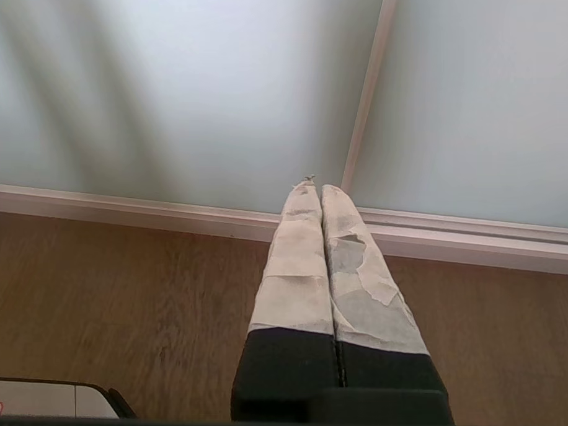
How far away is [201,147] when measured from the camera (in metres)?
0.659

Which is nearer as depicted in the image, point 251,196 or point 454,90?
point 454,90

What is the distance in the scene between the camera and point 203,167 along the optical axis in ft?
2.299

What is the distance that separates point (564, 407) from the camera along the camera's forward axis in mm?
699

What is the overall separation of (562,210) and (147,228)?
0.796 metres

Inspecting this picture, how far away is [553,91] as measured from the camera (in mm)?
509

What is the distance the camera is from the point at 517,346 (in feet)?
2.488

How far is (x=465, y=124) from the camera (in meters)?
0.561

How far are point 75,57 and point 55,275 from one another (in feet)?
1.498

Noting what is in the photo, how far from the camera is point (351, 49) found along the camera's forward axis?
1.597ft

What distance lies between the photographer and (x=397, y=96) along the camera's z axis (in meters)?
0.534

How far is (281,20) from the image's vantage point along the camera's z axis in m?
0.468

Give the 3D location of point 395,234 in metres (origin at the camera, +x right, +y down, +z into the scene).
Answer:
(0.217, 0.041, 0.785)

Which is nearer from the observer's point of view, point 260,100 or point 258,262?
point 260,100

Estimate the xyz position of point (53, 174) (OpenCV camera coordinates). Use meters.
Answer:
(-0.450, -0.075, 0.771)

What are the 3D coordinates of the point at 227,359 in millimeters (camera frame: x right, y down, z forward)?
(-102, 263, 715)

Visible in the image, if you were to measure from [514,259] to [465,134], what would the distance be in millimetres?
382

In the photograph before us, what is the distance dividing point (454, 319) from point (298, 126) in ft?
1.623

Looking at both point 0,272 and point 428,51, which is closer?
point 428,51

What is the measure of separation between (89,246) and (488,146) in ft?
2.515

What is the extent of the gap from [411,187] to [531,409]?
446 millimetres
